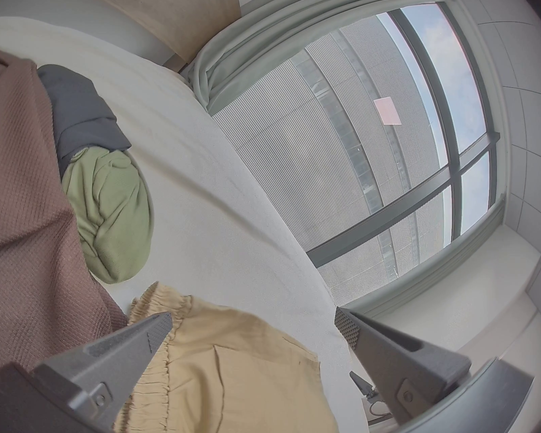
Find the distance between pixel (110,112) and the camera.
0.135 m
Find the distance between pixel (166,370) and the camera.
0.081 m
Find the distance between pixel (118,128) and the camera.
0.148 m
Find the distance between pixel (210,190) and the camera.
0.368 m
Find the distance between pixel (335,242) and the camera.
1.417 m
